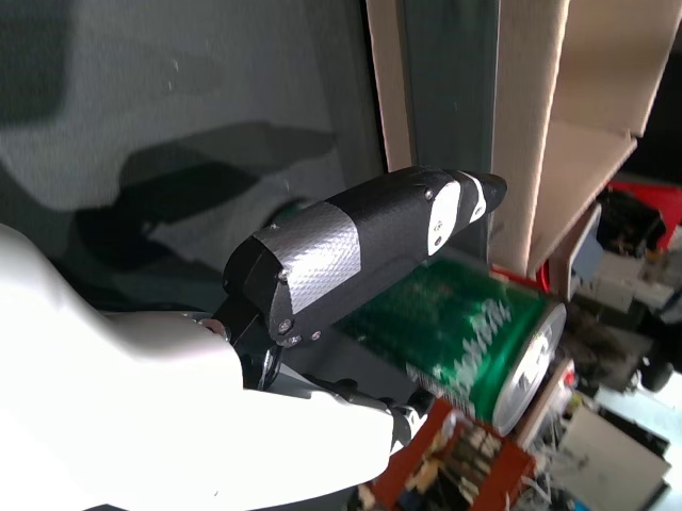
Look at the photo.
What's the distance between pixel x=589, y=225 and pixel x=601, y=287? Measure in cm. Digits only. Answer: 280.8
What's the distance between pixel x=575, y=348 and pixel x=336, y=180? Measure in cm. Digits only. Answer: 256.4
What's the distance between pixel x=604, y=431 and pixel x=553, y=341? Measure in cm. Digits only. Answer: 198.2
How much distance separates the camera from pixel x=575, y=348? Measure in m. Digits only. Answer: 2.359
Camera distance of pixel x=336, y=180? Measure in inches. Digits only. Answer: 9.2
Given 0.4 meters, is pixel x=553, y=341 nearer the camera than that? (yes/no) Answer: yes
